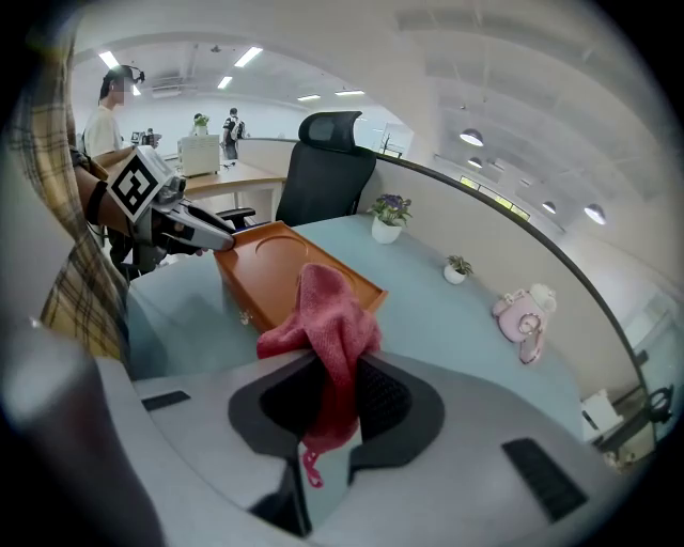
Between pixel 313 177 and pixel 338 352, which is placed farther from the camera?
pixel 313 177

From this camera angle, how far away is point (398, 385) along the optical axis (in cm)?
6.2

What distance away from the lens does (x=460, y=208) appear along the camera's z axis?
0.447m

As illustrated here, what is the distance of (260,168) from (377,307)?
1501 mm

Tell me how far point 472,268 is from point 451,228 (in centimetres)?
16.3

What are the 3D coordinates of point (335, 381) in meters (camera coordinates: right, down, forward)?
(-0.005, 0.069, 0.087)

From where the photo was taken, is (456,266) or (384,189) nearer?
(456,266)

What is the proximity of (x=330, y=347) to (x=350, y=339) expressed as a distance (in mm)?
13

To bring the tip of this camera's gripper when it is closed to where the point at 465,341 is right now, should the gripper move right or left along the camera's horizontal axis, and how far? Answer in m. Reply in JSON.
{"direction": "right", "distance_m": 0.262}

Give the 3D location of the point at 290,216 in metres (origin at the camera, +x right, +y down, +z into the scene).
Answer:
(-0.281, -0.282, 0.807)

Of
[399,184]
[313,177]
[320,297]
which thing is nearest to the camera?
[320,297]

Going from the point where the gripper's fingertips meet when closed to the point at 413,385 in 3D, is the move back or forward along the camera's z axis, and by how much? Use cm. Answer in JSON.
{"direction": "back", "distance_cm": 4.9}

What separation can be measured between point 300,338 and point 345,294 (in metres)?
0.044

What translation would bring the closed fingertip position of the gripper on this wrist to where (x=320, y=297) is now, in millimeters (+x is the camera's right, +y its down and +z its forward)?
(-10, -33, 7)

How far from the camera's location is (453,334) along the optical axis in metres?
0.280

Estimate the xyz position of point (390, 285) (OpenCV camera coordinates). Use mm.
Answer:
(107, 37, 354)

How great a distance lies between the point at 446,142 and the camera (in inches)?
141.89

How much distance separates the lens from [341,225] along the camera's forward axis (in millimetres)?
528

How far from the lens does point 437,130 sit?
11.235 feet

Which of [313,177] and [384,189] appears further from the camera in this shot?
[313,177]

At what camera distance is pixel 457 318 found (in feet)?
1.040

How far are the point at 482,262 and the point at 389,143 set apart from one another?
5.010 metres

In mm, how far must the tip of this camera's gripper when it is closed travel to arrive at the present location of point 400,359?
46

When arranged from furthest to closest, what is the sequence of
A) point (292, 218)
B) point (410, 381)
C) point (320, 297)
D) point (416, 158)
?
point (416, 158)
point (292, 218)
point (320, 297)
point (410, 381)

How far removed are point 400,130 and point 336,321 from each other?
212.35 inches

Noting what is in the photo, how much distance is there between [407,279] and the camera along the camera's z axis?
0.385 metres

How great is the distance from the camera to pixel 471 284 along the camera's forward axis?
1.449 ft
